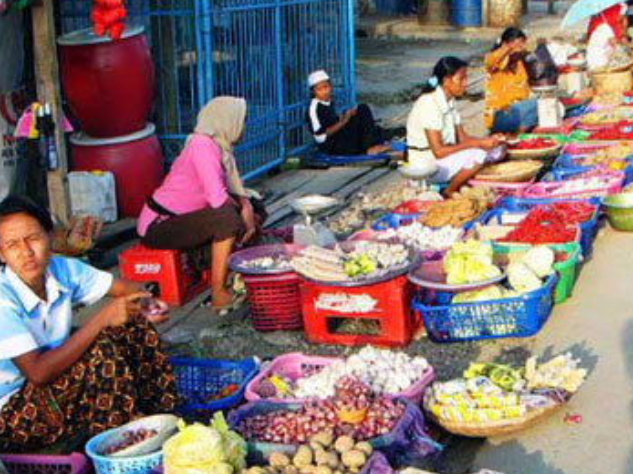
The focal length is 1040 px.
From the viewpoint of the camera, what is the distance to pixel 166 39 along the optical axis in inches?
341

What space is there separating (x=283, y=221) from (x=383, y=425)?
410 cm

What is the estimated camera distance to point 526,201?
7.00m

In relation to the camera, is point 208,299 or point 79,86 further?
point 79,86

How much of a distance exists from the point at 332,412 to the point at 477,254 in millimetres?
1662

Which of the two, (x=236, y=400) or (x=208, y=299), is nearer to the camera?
(x=236, y=400)

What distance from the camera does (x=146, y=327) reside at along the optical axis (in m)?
4.37

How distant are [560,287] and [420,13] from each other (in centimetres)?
1769

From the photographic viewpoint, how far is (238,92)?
9.12m

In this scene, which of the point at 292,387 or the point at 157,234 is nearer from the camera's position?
the point at 292,387

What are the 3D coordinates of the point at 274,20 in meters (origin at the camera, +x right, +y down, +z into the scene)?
(-0.38, -1.95, 9.45)

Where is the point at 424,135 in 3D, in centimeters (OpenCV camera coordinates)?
(83, -78, 796)

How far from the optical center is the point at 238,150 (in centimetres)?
897

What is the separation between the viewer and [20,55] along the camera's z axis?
286 inches

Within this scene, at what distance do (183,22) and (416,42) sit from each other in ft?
39.8

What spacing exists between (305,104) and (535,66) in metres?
3.48

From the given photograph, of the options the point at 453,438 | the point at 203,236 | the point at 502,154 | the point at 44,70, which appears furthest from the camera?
the point at 502,154

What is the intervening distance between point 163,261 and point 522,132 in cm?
515

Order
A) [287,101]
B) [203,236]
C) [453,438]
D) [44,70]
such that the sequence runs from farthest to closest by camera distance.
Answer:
[287,101], [44,70], [203,236], [453,438]

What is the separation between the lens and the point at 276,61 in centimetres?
949

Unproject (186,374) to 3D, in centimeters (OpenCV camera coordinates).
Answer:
(-61, 65, 490)

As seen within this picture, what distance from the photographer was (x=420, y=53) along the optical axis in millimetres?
18318

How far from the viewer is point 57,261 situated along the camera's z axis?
418 cm
